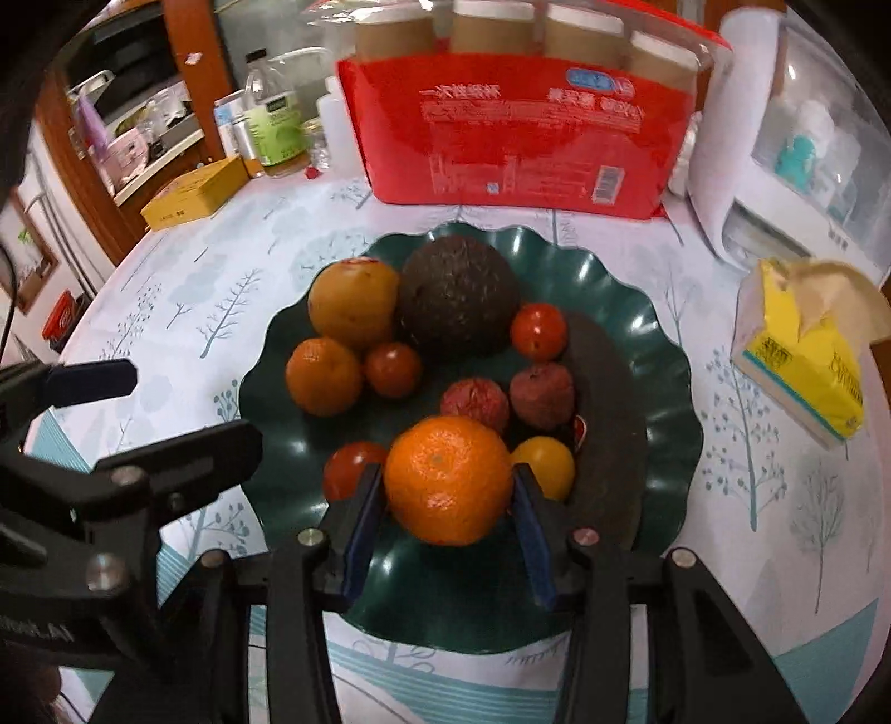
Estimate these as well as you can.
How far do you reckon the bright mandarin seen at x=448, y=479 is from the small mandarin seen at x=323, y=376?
About 8.5 cm, straight-line.
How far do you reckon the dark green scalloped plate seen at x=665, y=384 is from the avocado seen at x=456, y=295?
About 12.0 cm, straight-line.
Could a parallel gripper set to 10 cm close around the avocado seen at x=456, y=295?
Yep
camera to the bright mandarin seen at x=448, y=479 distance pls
The bright mandarin seen at x=448, y=479 sits about 10.0 cm away.
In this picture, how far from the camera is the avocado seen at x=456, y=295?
Approximately 14.6 cm.
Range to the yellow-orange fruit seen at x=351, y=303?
Depth: 15.6 cm.
